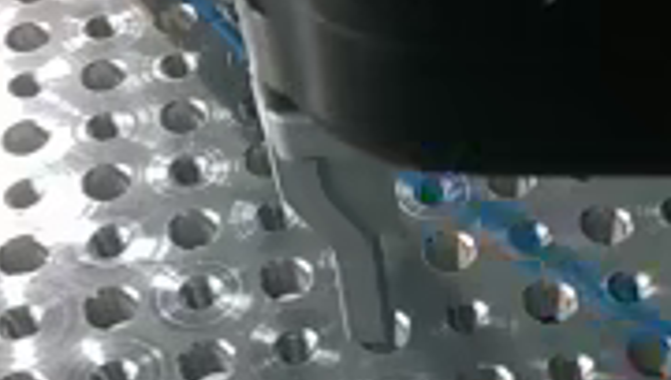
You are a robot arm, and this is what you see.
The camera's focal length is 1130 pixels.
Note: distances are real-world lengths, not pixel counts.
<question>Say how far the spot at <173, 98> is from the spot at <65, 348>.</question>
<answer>About 2.3 inches apart.</answer>
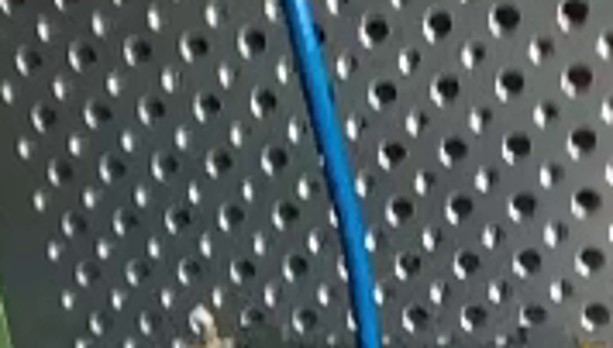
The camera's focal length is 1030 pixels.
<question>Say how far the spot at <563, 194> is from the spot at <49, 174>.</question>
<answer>About 7.0 inches apart.</answer>
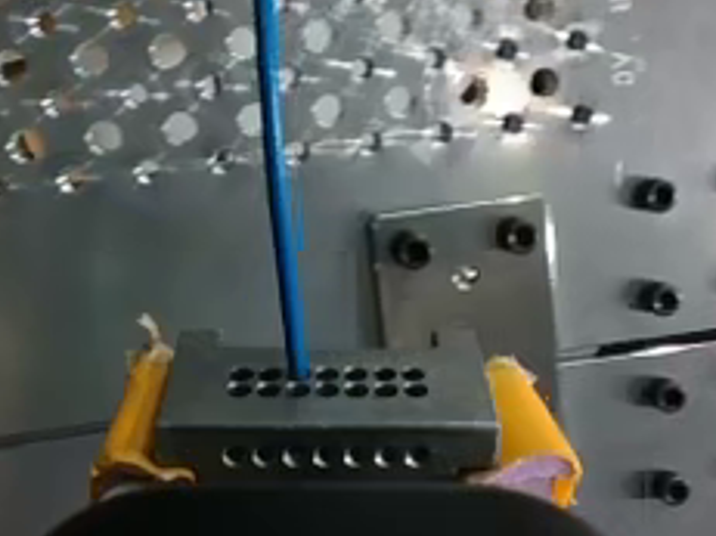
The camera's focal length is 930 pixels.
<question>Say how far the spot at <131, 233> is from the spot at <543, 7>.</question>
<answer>About 5.0 inches apart.</answer>
